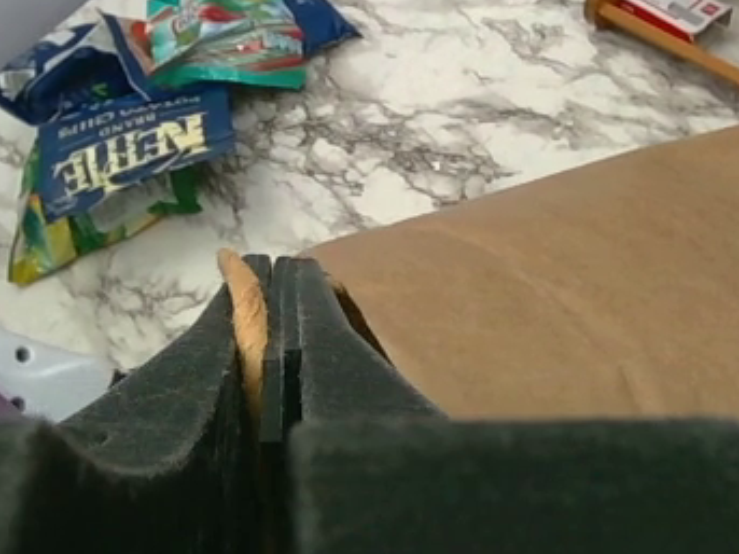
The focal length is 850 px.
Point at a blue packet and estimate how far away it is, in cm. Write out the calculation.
Position in the image: (102, 149)
Edge pixels: (36, 179), (229, 97)
Size in the image = √((229 - 36)² + (179 - 97)²) = 210 px
Actual size ≈ 14.8 cm
Depth = focal length × actual size / size in the image = 850 × 14.8 / 210 = 59.9 cm
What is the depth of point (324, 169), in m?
0.620
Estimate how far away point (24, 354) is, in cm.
29.7
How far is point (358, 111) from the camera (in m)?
0.649
